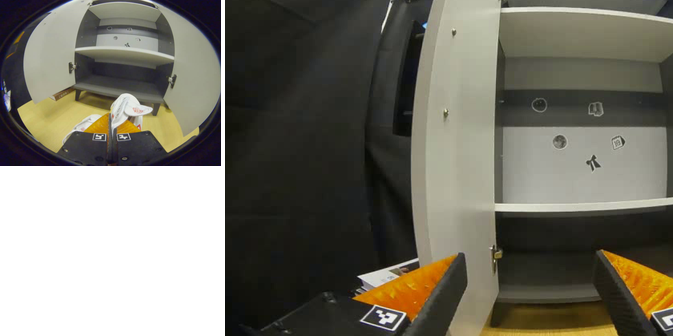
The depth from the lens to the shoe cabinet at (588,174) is 63.6 centimetres.
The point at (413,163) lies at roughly 21.4 centimetres from the camera.
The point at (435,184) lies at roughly 22.7 centimetres from the camera.
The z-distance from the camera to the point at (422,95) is 21.0 centimetres.
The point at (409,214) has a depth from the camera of 98.7 centimetres.
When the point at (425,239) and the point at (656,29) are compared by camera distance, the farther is the point at (656,29).
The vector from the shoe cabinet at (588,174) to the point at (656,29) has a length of 48.3 centimetres.
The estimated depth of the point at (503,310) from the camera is 55.8 centimetres.
